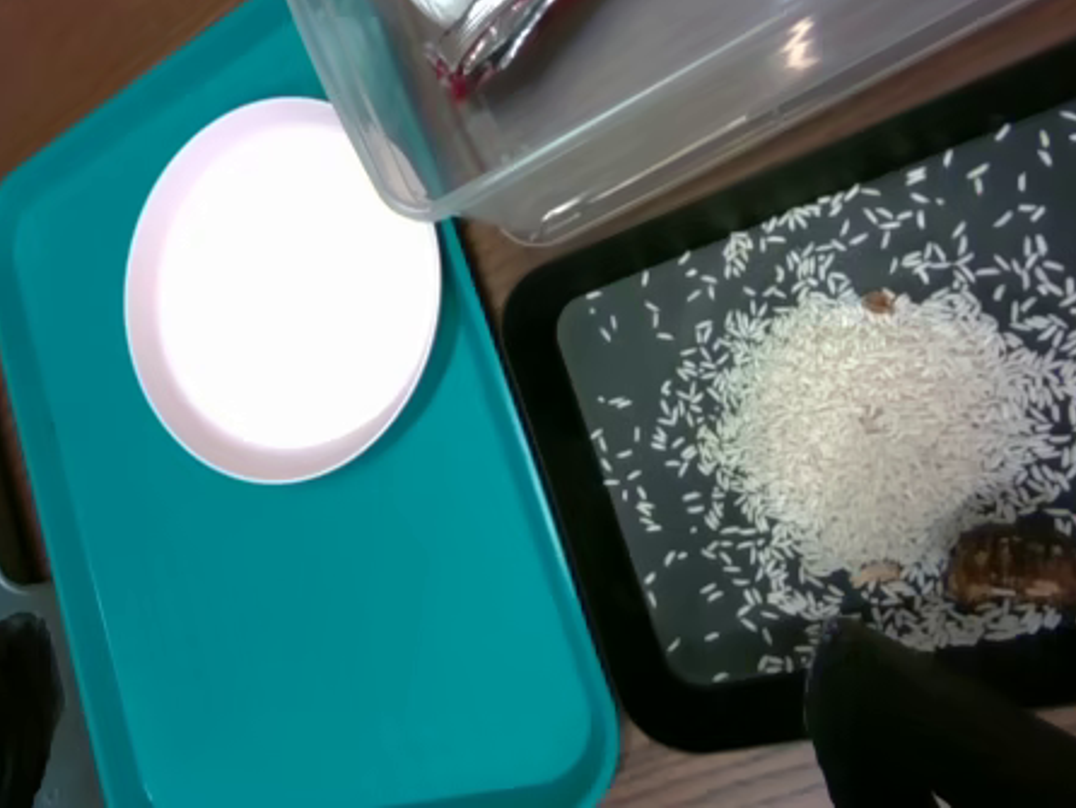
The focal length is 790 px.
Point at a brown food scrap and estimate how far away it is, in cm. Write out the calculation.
Location: (1033, 568)
Endpoints: (1028, 534), (1028, 601)
Apparent size = 601 - 534 = 67 px
True size: about 2.2 cm
Depth = focal length * true size / apparent size = 790 * 2.2 / 67 = 25.9 cm
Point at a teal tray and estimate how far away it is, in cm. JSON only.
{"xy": [326, 628], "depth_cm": 38.8}
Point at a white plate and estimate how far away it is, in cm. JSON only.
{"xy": [283, 276], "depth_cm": 39.7}
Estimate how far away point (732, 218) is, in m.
0.305
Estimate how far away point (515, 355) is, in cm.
33.4
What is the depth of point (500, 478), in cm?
34.9
